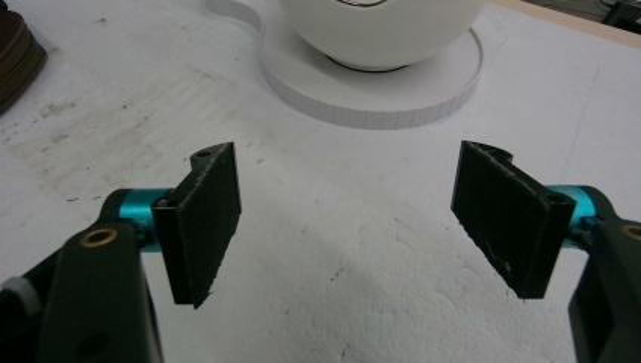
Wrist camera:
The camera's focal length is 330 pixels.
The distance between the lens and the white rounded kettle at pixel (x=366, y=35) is 18 centimetres.
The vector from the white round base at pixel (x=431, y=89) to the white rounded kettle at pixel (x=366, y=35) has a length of 6 centimetres.
